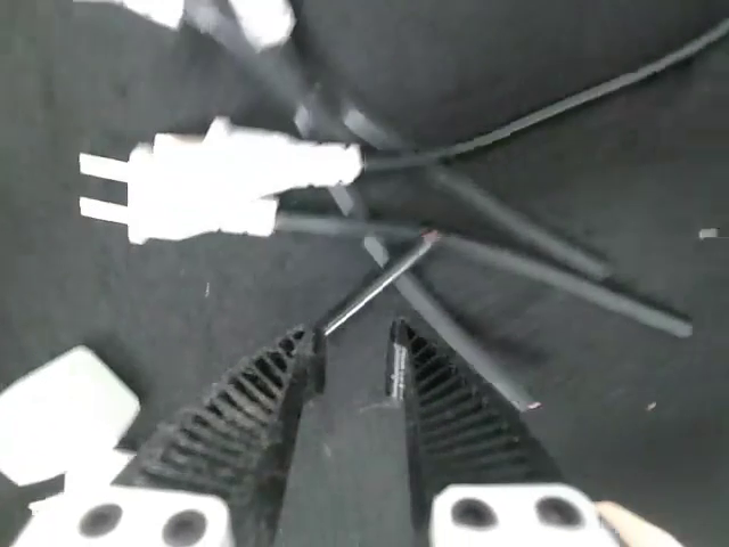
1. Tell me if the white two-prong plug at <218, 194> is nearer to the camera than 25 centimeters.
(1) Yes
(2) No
(1)
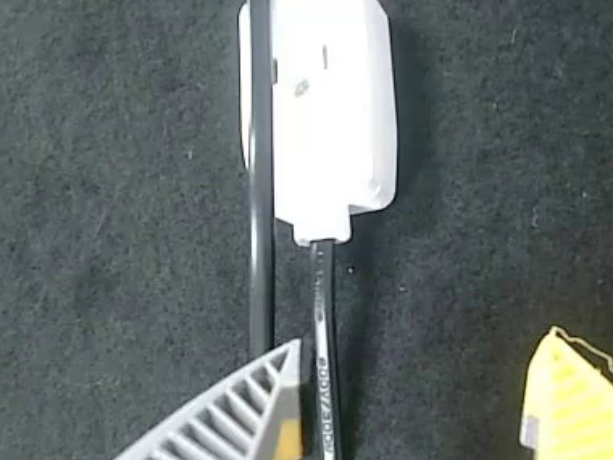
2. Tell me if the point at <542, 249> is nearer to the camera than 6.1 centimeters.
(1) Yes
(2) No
(2)
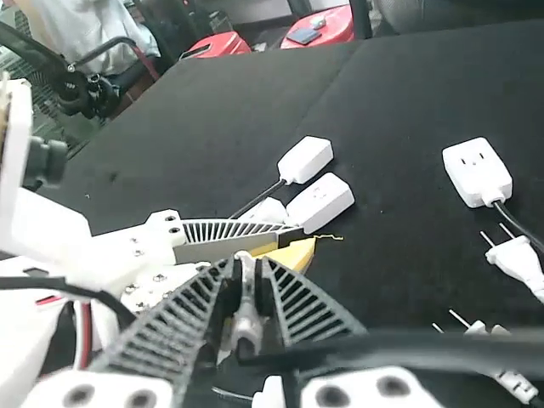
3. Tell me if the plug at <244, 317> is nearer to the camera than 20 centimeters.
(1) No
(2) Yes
(2)
